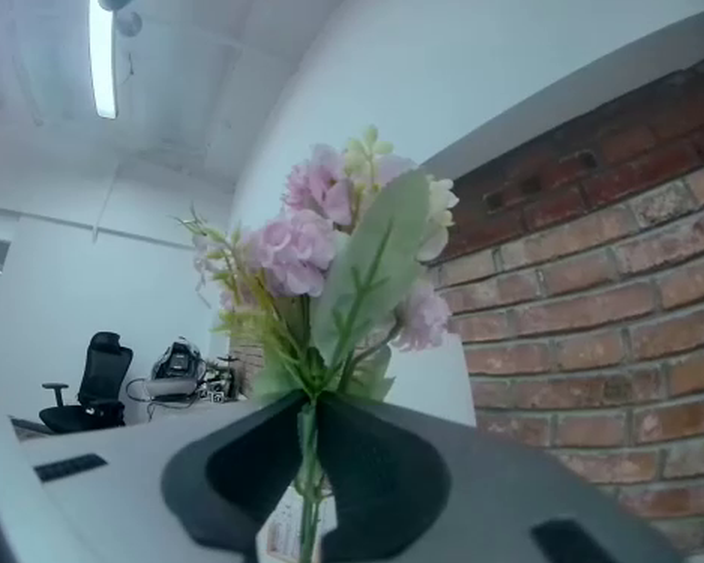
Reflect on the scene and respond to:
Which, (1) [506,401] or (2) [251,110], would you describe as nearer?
(1) [506,401]

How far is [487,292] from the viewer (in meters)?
0.404

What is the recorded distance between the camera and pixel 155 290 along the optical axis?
1.707 metres

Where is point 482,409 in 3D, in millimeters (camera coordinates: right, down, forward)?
(243, 227, 359)

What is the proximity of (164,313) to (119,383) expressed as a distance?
0.782 meters

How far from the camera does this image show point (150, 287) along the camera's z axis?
1684 mm

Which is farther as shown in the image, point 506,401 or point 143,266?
point 143,266

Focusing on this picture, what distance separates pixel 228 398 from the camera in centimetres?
116.6

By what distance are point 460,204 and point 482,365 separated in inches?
12.98

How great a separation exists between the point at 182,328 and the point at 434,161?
237.9cm

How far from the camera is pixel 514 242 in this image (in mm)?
377

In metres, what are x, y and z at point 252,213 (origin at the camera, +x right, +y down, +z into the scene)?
(-0.639, -0.448, 1.357)

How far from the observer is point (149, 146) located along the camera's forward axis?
68.63 inches

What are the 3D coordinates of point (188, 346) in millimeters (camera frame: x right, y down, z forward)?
(-1190, 481, 1370)

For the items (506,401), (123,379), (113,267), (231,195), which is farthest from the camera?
(231,195)

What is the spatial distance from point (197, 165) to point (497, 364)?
3119 mm

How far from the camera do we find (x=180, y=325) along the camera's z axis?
1.806m

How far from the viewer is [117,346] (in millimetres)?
1220

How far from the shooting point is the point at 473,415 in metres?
0.264

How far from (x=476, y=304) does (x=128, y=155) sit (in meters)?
3.402

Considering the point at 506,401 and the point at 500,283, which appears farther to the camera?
the point at 500,283

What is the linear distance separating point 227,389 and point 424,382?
133.8 cm

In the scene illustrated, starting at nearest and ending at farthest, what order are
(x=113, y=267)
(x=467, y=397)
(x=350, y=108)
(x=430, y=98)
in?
(x=467, y=397)
(x=430, y=98)
(x=350, y=108)
(x=113, y=267)
